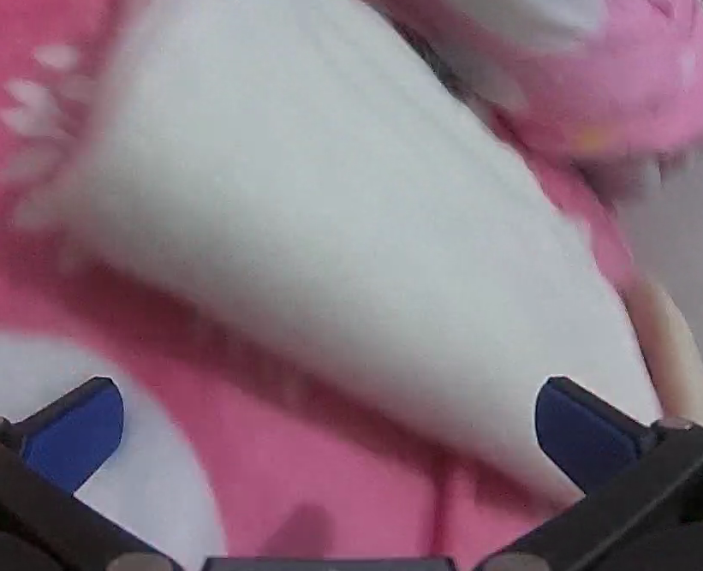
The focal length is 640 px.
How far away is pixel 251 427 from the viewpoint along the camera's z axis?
0.165m

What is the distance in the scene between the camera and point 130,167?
0.124m

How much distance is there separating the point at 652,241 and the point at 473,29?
59.77 inches

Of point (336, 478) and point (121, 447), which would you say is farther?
point (336, 478)

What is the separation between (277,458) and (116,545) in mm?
102

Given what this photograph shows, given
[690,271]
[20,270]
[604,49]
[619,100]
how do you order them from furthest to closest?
1. [690,271]
2. [619,100]
3. [604,49]
4. [20,270]

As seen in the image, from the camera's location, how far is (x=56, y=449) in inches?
3.89

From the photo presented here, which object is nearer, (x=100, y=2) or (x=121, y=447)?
(x=121, y=447)

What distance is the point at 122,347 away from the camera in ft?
0.467

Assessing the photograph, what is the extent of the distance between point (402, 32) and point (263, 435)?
0.426m

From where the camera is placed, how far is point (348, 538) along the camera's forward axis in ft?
0.576

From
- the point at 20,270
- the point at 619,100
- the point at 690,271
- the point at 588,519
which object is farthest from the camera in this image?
the point at 690,271

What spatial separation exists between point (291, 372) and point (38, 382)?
83mm

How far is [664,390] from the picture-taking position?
0.680 meters

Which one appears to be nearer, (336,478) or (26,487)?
(26,487)

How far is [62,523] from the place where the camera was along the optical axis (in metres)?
0.070

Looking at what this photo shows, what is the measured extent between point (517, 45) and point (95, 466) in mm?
485

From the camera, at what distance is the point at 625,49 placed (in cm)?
56.3

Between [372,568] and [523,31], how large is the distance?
1.623 feet

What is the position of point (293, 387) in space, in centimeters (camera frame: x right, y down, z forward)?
(-1.7, 3.0, 18.5)

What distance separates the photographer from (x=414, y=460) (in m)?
0.218

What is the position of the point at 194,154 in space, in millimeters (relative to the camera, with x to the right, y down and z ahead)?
(-35, -29, 137)

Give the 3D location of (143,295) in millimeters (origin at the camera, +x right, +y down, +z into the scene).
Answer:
(-52, 3, 155)
